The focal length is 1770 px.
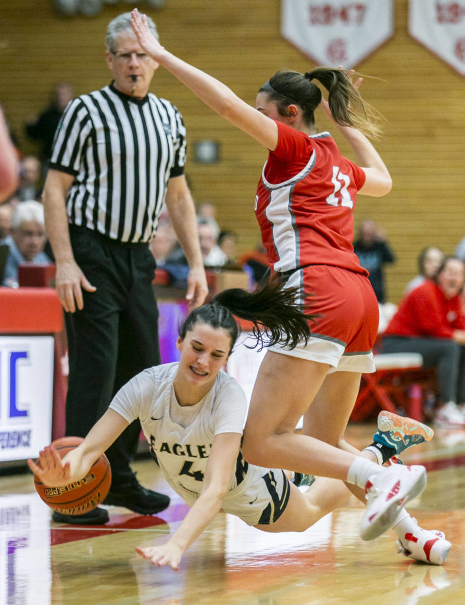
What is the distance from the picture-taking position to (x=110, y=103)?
811 centimetres

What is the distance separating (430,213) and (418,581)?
20867 mm

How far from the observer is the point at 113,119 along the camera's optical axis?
8070 mm

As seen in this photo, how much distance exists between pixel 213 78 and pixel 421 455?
720cm

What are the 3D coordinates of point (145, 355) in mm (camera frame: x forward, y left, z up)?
(8242, 404, -248)

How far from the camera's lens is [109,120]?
8.04 m

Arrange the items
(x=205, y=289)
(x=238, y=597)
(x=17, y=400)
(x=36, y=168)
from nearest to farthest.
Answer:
(x=238, y=597)
(x=205, y=289)
(x=17, y=400)
(x=36, y=168)

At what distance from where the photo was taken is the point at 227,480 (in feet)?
19.2

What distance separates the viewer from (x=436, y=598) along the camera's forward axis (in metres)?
5.44

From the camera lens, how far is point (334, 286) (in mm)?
6074

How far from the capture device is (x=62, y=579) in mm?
5883

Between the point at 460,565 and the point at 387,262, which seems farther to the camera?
the point at 387,262

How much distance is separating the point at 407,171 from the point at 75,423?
19.1 meters

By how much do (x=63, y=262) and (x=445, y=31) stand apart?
18558 millimetres

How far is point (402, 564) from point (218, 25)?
21.3 meters

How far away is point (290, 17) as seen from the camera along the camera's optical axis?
26.2 metres

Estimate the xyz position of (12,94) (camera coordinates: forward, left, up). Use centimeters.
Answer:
(2778, 344, 325)

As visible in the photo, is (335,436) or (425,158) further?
(425,158)

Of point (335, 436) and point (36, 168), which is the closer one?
point (335, 436)

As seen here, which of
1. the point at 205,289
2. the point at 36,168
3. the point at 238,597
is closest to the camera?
the point at 238,597

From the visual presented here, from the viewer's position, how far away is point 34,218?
13.5 metres

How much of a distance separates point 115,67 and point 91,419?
62.9 inches

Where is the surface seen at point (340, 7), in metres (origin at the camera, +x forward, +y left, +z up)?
(25.73, -1.56, 4.28)
